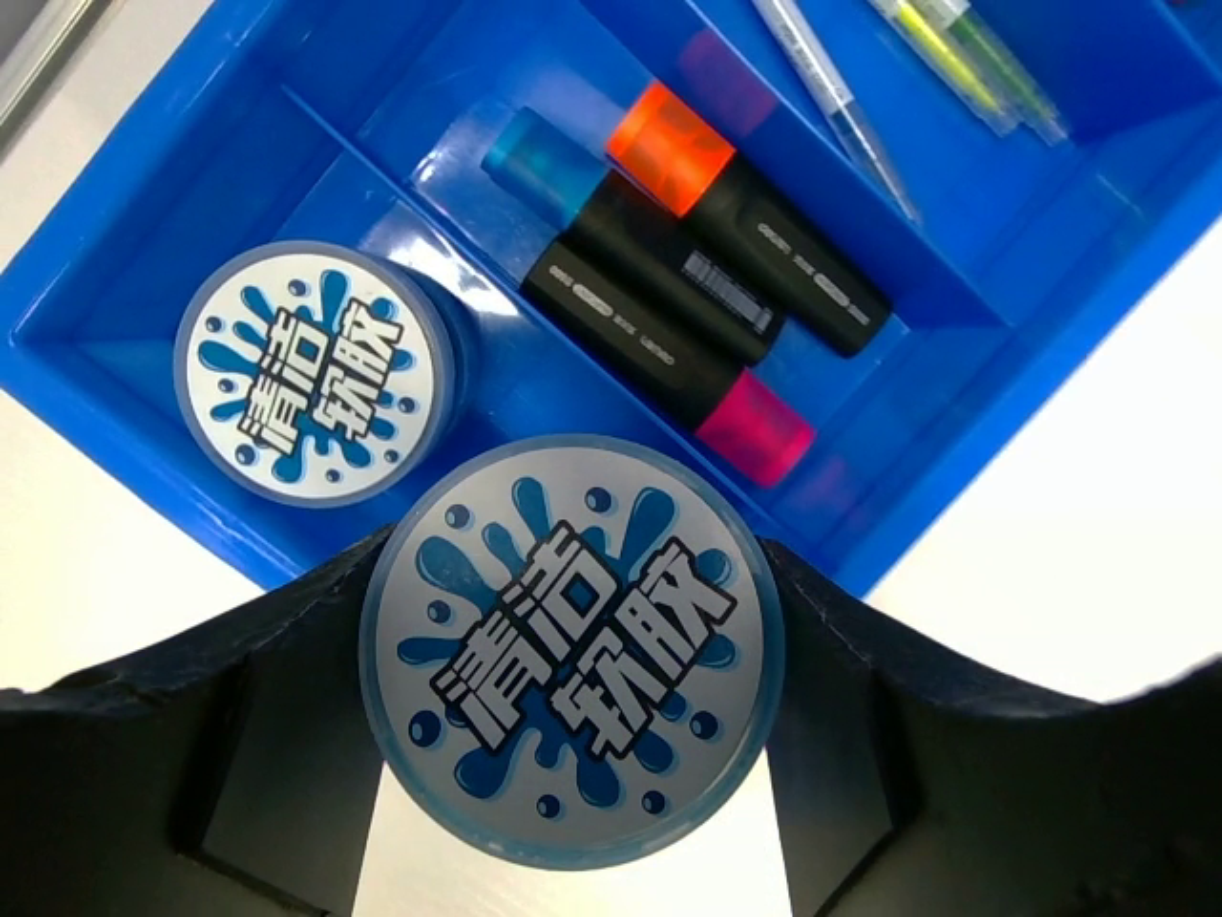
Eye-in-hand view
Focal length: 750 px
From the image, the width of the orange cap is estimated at 3.2cm.
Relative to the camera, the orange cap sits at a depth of 22.8cm.
